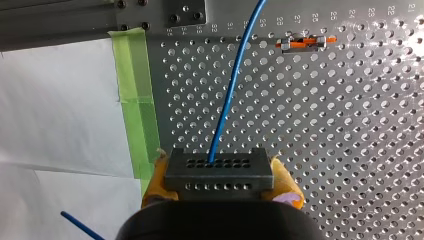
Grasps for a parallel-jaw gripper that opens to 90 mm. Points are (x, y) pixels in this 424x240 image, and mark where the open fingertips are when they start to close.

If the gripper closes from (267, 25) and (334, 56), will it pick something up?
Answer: Yes

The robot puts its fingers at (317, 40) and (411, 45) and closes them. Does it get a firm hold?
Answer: No

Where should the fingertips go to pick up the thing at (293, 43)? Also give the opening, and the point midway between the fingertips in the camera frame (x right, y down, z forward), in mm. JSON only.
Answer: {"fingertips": [[297, 61], [299, 23]], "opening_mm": 29, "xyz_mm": [68, -68, 240]}

